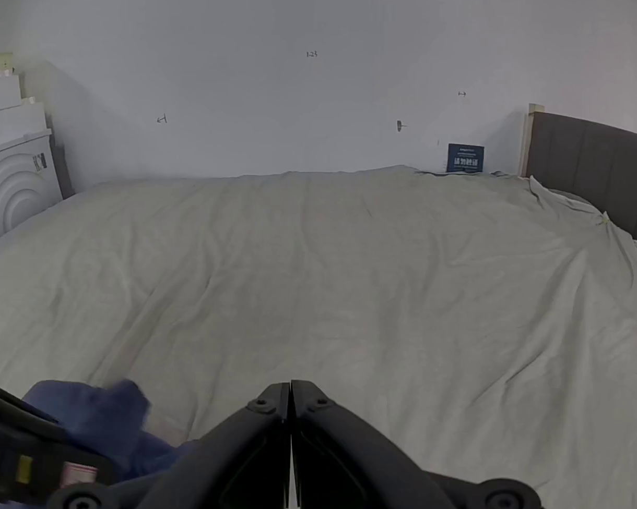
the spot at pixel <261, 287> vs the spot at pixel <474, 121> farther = spot at pixel <474, 121>
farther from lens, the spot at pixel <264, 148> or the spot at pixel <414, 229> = spot at pixel <264, 148>
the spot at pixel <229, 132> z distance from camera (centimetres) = 109.6
